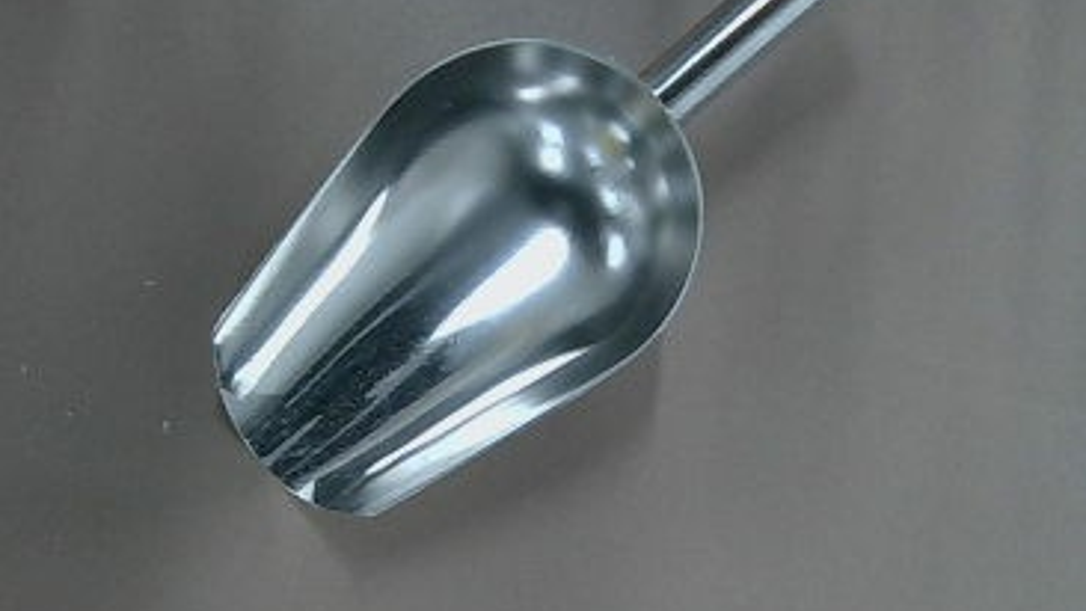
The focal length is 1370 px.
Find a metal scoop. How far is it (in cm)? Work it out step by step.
Location: (497, 247)
Endpoints: (472, 51), (690, 269)
Apparent size = sqrt((690 - 472)^2 + (269 - 51)^2) = 308 px
Actual size ≈ 8.4 cm
Depth = focal length * actual size / apparent size = 1370 * 8.4 / 308 = 37.4 cm
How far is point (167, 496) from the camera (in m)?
0.396
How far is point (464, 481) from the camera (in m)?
0.402
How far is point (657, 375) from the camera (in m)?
0.409
